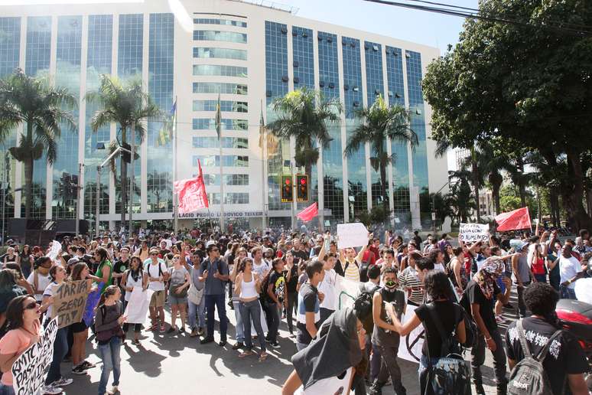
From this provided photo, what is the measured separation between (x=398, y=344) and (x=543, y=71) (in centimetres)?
1896

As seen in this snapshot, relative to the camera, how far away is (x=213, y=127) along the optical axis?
46625 millimetres

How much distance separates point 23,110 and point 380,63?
4575cm

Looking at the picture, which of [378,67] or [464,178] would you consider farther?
[378,67]

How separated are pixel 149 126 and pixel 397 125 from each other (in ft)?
97.6

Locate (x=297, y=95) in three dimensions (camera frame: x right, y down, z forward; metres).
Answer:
(0.16, -8.37, 30.86)

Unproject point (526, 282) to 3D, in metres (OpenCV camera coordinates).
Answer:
(5.75, 2.11, 9.39)

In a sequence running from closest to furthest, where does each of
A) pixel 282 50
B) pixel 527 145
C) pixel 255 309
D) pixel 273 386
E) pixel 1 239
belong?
pixel 273 386, pixel 255 309, pixel 527 145, pixel 1 239, pixel 282 50

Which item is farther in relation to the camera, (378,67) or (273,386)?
(378,67)

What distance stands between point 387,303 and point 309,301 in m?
0.91

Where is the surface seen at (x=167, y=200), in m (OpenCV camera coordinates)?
(-15.76, 0.42, 46.06)

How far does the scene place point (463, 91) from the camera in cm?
2139

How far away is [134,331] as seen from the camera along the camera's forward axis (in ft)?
26.1

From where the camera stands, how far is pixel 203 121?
46.4 m

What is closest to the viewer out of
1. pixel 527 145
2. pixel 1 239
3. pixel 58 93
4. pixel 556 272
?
pixel 556 272

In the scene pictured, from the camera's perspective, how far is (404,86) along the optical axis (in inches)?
2260

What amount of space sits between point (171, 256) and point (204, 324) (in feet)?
10.3

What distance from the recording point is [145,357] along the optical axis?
7.00m

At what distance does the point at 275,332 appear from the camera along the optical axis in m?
7.51

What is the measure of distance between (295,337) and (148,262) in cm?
380

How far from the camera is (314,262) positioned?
4621 millimetres

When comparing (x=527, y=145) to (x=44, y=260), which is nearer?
(x=44, y=260)

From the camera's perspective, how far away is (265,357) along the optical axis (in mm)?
6699
